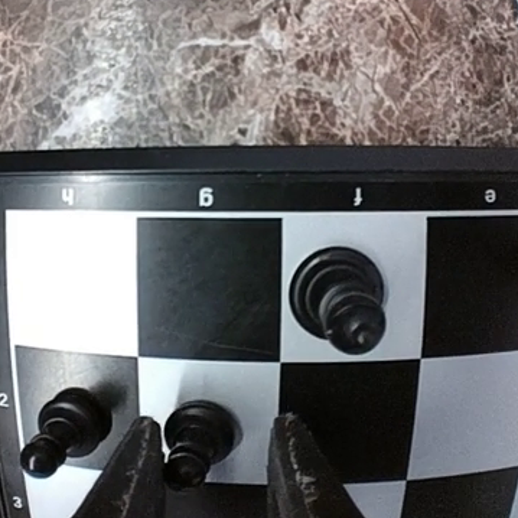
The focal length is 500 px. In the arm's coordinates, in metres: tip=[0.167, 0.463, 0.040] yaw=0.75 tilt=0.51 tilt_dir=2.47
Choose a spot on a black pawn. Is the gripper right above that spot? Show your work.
Black pawn: at (75, 420)
Where the gripper would land: (216, 438)
Offset right in the image ≈ -0.033 m
Offset up in the image ≈ 0.000 m
Image right, in the arm's axes = (cos(yaw), sin(yaw)) = (cos(0.75), sin(0.75)) = (0.732, 0.682)
Image up, in the arm's axes = (-sin(yaw), cos(yaw)) = (-0.682, 0.732)
Move = offset right × image right + offset up × image up = -0.033 × (0.732, 0.682) + 0.000 × (-0.682, 0.732) = (-0.024, -0.023) m
Target = tip + move = (0.167, 0.463) + (-0.024, -0.023) = (0.143, 0.440) m
Distance to move = √((-0.024)² + (-0.023)²) = 0.033 m
Lined up (within 0.02 m)? 0.033 ≥ 0.02, so no
